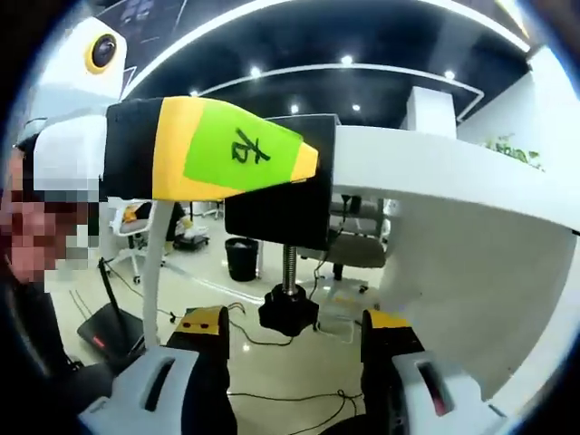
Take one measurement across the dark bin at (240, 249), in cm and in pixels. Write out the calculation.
Real size: about 22.1 cm
Opposite edges: (227, 259), (256, 259)
Size in pixels = 256 - 227 = 29 px
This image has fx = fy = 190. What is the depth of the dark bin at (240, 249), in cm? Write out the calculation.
Distance = focal length * real size / size in pixels = 190 * 22.1 / 29 = 144.8 cm
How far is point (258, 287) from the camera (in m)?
1.30
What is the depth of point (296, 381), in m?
0.55
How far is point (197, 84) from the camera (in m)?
2.84
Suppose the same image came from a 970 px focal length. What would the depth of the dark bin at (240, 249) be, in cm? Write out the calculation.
Distance = focal length * real size / size in pixels = 970 * 22.1 / 29 = 739.2 cm
